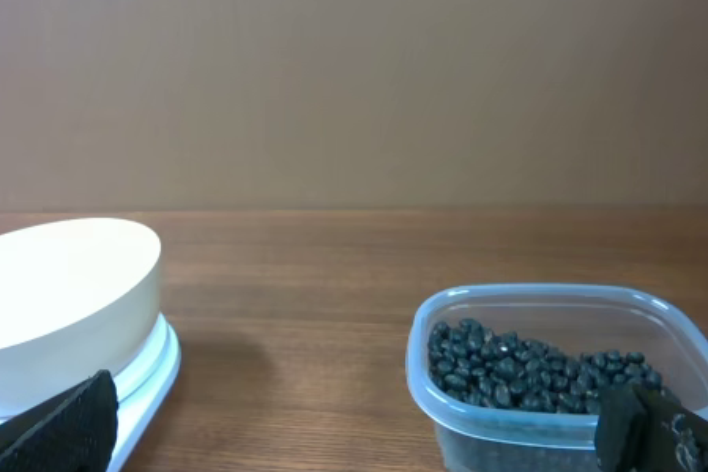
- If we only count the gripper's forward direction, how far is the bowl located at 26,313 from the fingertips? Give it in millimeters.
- Approx. 232 mm
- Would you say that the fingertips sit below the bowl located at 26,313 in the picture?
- Yes
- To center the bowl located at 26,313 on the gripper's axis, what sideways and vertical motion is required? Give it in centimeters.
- 24.8 cm to the left, then 14.4 cm down
